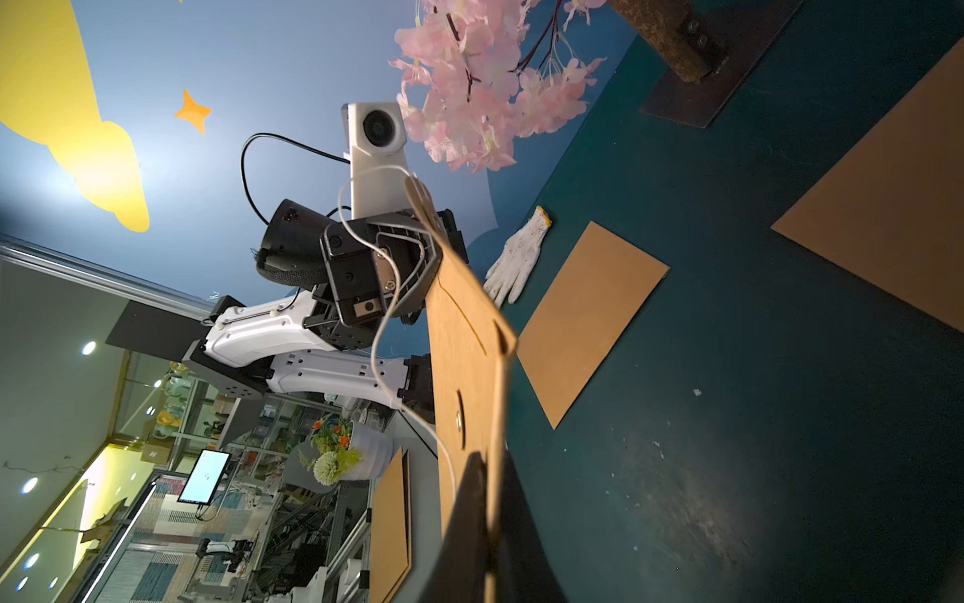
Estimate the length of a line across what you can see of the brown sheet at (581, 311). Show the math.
True size ≈ 23.3 cm
Endpoints: (531, 383), (630, 244)
Size in pixels = √((630 - 531)² + (383 - 244)²) = 171 px
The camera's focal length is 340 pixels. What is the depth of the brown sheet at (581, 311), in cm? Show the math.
Distance = focal length × true size / size in pixels = 340 × 23.3 / 171 = 46.3 cm
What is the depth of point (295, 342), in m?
0.437
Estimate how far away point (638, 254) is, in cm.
42.7
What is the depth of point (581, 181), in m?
0.605
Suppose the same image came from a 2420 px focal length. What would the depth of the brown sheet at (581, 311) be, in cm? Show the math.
Distance = focal length × true size / size in pixels = 2420 × 23.3 / 171 = 329.7 cm
